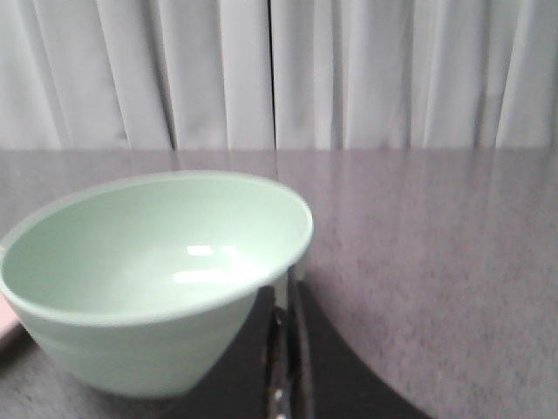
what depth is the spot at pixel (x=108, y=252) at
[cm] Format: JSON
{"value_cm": 35}
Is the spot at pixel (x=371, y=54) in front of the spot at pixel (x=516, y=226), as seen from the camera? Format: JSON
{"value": false}
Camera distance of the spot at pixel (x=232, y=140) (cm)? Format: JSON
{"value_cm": 81}
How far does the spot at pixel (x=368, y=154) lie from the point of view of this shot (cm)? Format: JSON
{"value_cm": 75}
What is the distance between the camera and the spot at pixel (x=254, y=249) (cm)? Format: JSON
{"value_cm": 36}
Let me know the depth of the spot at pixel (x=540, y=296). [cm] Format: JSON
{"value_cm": 36}
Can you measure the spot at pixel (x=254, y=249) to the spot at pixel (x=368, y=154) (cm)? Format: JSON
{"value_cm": 45}
